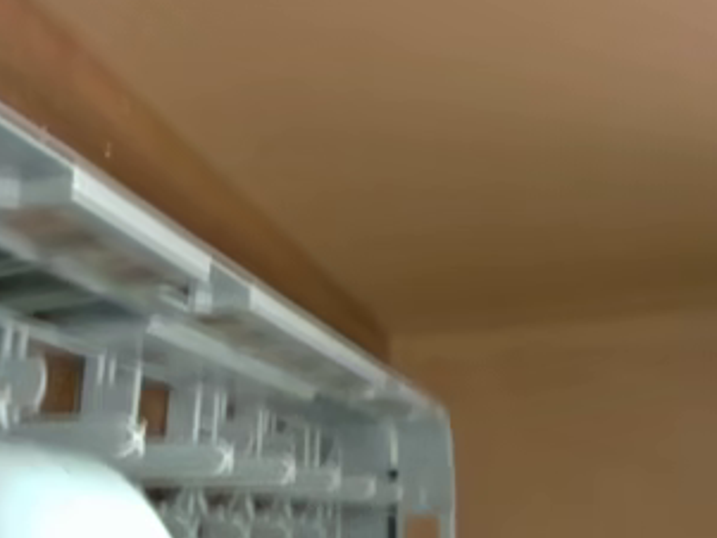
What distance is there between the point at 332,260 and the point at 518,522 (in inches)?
11.46

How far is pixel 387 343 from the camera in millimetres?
753

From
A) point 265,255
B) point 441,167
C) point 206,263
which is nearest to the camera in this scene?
point 206,263

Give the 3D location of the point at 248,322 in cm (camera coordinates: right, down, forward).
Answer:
(-4.3, 2.1, 30.1)

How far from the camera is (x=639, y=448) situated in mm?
655

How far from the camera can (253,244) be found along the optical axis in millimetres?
514

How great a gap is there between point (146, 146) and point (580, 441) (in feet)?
1.507

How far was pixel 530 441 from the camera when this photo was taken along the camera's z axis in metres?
0.688

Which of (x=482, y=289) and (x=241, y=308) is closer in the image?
(x=241, y=308)

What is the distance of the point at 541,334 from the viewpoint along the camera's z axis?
0.716 metres

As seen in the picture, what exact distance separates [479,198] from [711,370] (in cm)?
31.0

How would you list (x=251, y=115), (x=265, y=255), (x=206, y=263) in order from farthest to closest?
(x=265, y=255)
(x=251, y=115)
(x=206, y=263)

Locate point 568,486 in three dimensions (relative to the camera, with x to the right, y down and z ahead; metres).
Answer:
(0.184, 0.191, 0.663)

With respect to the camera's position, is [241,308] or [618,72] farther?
[618,72]

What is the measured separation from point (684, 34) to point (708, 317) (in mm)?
389

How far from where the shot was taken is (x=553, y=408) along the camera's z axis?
0.692 meters

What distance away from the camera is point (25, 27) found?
1.081 feet

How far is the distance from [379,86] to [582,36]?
0.315 feet

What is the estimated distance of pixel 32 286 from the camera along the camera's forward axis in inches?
10.51

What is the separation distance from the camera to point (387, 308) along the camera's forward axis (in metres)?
0.689

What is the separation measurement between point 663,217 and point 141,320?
366 millimetres

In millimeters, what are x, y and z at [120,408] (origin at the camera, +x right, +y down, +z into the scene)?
(-103, 60, 331)

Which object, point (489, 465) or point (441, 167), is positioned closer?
point (441, 167)
